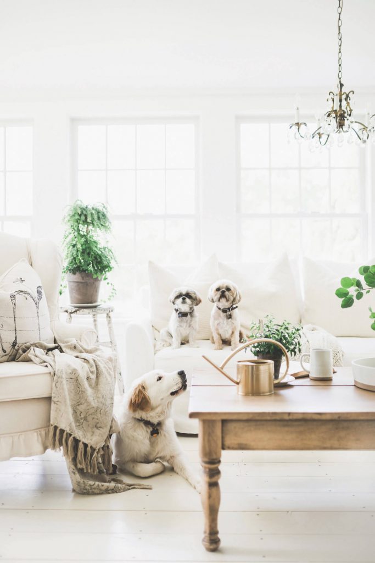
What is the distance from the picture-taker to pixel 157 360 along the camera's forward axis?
2.73 metres

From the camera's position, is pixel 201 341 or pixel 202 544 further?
pixel 201 341

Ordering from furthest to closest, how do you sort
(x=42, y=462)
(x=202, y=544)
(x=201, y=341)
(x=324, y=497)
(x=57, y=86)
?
(x=57, y=86) → (x=201, y=341) → (x=42, y=462) → (x=324, y=497) → (x=202, y=544)

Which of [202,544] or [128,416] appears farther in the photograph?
[128,416]

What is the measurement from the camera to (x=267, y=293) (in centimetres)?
319

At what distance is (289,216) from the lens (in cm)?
423

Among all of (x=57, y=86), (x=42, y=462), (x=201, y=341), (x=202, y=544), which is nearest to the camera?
(x=202, y=544)

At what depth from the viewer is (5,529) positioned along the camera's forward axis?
1.66 metres

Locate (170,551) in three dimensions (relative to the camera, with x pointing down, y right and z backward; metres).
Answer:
(0.87, -0.06, -1.51)

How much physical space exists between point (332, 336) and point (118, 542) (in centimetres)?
178

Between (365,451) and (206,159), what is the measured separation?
2.72m

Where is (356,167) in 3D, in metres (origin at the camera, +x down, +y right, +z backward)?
(-1.03, 1.53, -4.22)

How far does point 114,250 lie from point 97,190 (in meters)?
0.59

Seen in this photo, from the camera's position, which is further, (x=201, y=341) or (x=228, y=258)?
(x=228, y=258)

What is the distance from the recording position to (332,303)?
3.19 m

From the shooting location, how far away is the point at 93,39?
3.22 meters

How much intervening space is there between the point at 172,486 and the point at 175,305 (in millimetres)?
1155

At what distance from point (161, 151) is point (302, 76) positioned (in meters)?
1.36

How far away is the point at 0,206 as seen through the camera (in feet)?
14.2

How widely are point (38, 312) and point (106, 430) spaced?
2.25ft

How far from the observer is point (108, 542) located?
1.56 meters

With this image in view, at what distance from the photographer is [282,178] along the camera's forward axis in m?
4.25

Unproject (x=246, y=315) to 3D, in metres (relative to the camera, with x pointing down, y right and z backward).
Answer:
(0.23, 0.40, -3.14)
